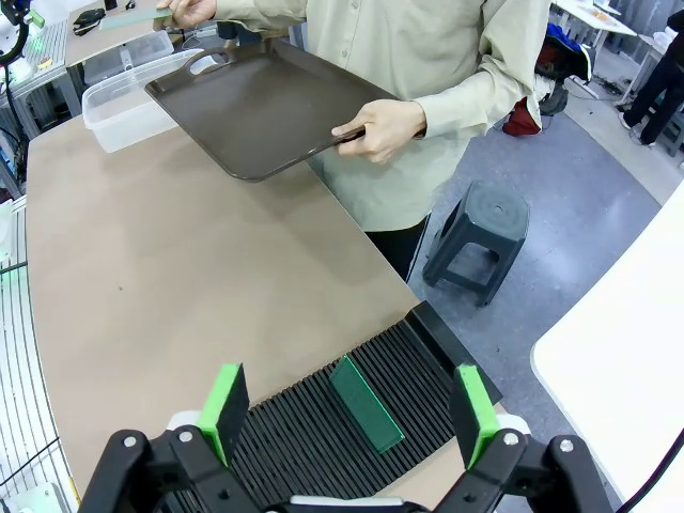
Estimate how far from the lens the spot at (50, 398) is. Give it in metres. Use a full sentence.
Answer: The distance from the camera to the spot at (50, 398) is 0.443m.
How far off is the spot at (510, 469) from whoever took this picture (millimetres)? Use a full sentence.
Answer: In this image, the depth of the spot at (510, 469) is roughly 81mm.
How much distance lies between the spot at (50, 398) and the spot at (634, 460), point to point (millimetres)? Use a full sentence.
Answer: A string stretched from the spot at (50, 398) to the spot at (634, 460) would measure 948mm.
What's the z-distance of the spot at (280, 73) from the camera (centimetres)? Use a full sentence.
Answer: In this image, the depth of the spot at (280, 73) is roughly 63.5cm.
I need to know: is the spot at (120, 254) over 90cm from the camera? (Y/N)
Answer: N
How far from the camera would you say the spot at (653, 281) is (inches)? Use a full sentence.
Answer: The range from the camera to the spot at (653, 281) is 25.6in.
